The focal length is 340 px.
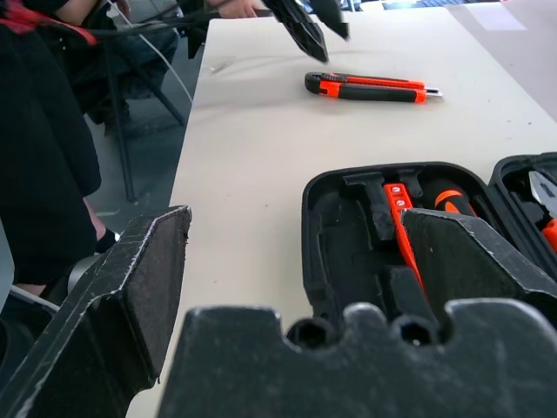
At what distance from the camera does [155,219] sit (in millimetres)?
77

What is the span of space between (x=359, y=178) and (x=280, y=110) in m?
0.16

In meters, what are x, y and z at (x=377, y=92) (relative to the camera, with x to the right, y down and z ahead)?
(0.114, -0.126, 0.385)

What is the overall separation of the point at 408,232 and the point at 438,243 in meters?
0.02

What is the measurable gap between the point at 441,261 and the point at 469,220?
12mm

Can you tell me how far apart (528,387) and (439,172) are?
26.0cm

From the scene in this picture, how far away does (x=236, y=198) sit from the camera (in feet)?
1.00

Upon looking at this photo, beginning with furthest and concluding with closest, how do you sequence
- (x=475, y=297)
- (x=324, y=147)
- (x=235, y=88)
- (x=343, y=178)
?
(x=235, y=88) > (x=324, y=147) > (x=343, y=178) > (x=475, y=297)

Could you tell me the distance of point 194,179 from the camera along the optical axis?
326 millimetres

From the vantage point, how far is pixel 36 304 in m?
0.33

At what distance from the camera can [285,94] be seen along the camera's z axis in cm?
41.5

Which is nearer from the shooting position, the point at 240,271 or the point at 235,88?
the point at 240,271

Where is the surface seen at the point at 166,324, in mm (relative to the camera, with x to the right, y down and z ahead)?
(-24, 26, 76)

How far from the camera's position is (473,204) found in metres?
0.26

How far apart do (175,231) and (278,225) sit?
197mm

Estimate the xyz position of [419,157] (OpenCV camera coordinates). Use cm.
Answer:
(13.7, -4.6, 32.7)

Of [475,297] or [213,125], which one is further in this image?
[213,125]

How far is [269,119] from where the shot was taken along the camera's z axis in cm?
38.2

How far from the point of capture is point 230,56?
0.49m

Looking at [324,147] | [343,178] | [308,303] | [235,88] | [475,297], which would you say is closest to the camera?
[475,297]

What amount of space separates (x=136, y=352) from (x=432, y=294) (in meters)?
0.07

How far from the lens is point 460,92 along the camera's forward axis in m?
0.40

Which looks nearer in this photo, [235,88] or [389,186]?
[389,186]
